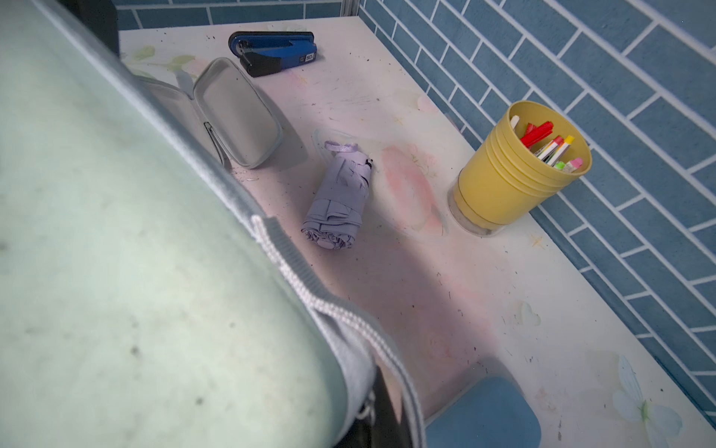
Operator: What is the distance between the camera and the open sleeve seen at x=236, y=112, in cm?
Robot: I'd say 39.8 centimeters.
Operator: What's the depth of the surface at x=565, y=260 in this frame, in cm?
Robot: Depth: 44.8 centimeters.
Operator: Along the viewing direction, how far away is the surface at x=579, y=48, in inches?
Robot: The surface at x=579, y=48 sits about 14.4 inches away.
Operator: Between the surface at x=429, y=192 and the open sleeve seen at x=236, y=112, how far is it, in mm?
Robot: Approximately 340 millimeters.
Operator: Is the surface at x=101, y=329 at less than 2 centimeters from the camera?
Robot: no
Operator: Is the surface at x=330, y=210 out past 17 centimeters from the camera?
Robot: yes
